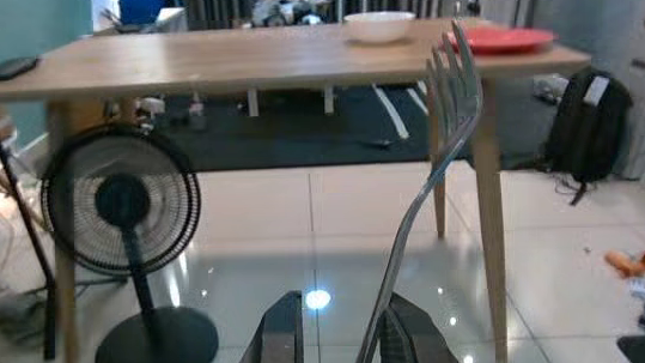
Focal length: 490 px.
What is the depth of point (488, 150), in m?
0.911
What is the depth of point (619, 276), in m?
1.345
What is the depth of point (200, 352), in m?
1.154
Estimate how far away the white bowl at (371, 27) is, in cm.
96.4
